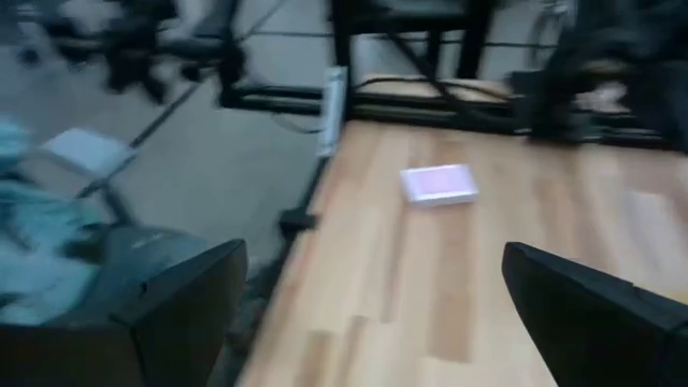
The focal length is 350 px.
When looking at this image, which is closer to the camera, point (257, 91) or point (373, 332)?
point (373, 332)

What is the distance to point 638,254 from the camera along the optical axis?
1.449ft

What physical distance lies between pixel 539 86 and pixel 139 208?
1668mm

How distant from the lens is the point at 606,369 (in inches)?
2.78

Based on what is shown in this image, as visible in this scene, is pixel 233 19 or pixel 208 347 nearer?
pixel 208 347

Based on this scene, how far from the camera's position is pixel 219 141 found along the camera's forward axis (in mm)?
1935

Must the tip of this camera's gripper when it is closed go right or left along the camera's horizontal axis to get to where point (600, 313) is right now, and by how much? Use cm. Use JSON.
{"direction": "right", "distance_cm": 4.2}

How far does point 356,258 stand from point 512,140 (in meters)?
0.358

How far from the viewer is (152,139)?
1.982 metres

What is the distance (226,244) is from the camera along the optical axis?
0.334ft

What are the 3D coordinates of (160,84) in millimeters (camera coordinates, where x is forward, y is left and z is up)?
(526, 278, 166)

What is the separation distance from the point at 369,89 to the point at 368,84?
0.025m

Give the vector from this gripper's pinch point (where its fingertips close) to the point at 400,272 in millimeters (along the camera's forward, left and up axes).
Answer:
(334, -60, -80)

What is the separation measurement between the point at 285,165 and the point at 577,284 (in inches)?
68.19

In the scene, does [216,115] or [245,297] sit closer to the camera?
[245,297]

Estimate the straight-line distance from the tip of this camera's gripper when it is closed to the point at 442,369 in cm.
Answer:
31.6

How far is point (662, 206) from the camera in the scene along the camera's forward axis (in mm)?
490

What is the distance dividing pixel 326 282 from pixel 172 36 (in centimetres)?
41.1

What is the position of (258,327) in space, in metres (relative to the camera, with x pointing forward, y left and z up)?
(0.390, 0.096, -0.148)

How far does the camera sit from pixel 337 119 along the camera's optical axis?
604 mm

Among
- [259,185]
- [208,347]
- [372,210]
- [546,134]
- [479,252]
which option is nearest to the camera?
[208,347]

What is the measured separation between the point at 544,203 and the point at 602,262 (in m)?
0.106

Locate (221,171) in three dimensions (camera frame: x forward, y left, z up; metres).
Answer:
(1.767, 0.618, 0.115)

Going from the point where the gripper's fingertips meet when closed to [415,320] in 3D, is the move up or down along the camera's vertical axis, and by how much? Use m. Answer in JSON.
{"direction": "down", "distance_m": 0.126}

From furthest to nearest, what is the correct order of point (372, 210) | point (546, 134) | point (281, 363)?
point (546, 134) > point (372, 210) > point (281, 363)

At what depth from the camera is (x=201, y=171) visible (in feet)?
5.824

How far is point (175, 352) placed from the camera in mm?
71
